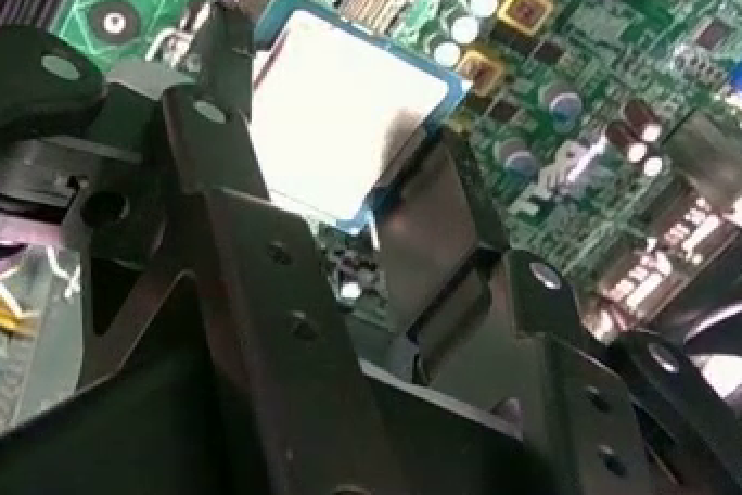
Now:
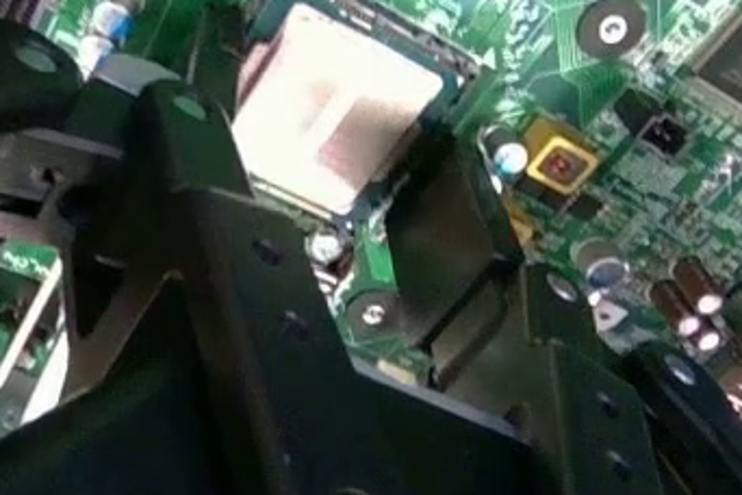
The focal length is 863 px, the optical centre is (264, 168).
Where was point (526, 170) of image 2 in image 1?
[496, 14]
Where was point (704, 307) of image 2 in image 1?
[648, 136]
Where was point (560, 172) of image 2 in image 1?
[525, 17]
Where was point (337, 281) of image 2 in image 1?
hidden
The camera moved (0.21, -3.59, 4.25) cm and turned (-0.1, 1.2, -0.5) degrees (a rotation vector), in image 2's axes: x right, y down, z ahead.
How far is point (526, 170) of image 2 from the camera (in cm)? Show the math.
Match in image 1: (496, 14)
Lens distortion: small
Without the rotation = (496, 14) rotated by (0.1, -1.2, 0.5) degrees = (478, 15)
Disparity in y = 15 - 170 = -155 px
Pixels from centre = 15 - 168 = -153 px
Depth = (focal length × move down - pixels from centre × move ahead) / disparity = (863 × (-3.59) - (-153) × 4.25) / (-155) = (-3098.17 - (-650.25)) / (-155) = -2447.92 / (-155) = 15.8 cm
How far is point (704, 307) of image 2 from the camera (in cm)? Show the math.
Match in image 1: (648, 136)
Lens distortion: small
Without the rotation = (648, 136) rotated by (0.1, -1.2, 0.5) degrees = (627, 138)
Disparity in y = 138 - 307 = -169 px
Pixels from centre = 138 - 168 = -30 px
Depth = (focal length × move down - pixels from centre × move ahead) / disparity = (863 × (-3.59) - (-30) × 4.25) / (-169) = (-3098.17 - (-127.5)) / (-169) = -2970.67 / (-169) = 17.6 cm
